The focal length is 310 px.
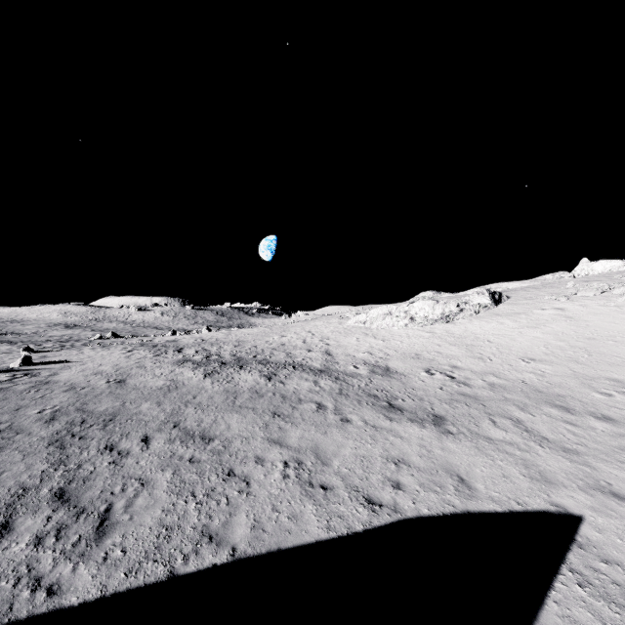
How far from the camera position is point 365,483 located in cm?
887

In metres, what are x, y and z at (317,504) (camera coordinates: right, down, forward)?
(0.14, 4.92, 8.01)

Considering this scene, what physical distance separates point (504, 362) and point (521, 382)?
290 cm

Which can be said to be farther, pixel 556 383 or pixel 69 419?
pixel 556 383

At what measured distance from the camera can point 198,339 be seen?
3894 cm

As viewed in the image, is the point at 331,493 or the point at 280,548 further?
the point at 331,493

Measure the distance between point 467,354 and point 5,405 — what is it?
2452 cm

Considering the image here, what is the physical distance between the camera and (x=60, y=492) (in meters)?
7.89

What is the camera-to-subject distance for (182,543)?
664cm

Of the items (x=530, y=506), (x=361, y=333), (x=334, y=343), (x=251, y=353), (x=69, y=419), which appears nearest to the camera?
(x=530, y=506)

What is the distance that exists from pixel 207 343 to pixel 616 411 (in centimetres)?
3211

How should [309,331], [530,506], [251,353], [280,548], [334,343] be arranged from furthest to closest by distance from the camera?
[309,331], [334,343], [251,353], [530,506], [280,548]

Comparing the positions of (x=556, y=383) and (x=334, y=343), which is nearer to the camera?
(x=556, y=383)

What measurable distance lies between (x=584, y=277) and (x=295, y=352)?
33.6 m

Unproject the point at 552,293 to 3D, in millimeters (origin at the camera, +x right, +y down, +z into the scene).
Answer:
(23040, -1830, 30031)

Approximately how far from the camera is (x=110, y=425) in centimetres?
1148

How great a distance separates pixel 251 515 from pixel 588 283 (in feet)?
124

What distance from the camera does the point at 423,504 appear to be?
8.14 metres

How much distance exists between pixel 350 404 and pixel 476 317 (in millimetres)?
20085

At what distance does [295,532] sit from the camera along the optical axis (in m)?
7.09

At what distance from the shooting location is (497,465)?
32.2ft

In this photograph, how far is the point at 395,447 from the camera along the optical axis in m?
10.8

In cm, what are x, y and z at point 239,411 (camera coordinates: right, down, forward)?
(-307, 418, 1318)
